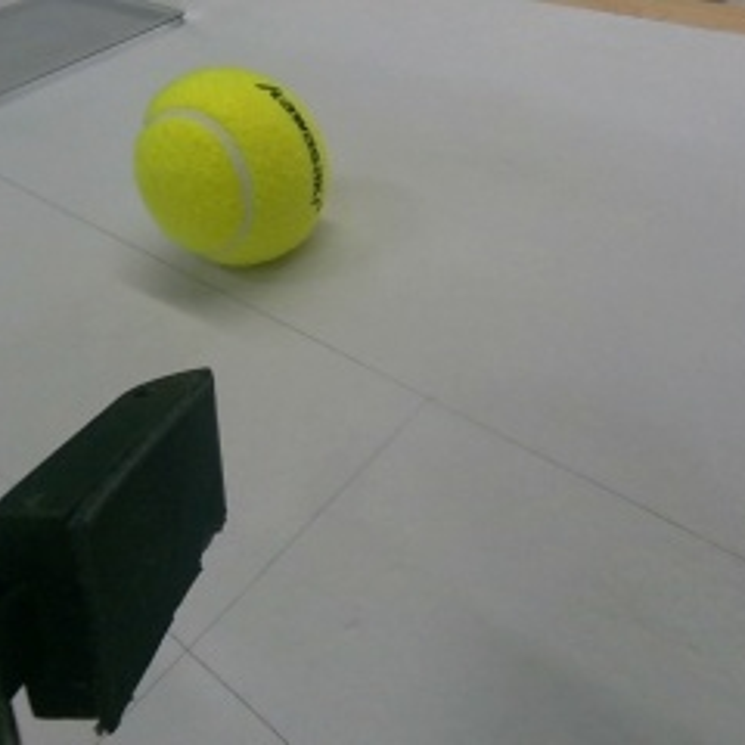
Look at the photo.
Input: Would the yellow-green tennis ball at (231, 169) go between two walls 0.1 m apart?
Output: yes
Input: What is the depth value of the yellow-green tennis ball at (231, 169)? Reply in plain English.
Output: The yellow-green tennis ball at (231, 169) lies at roughly 0.212 m from the camera.
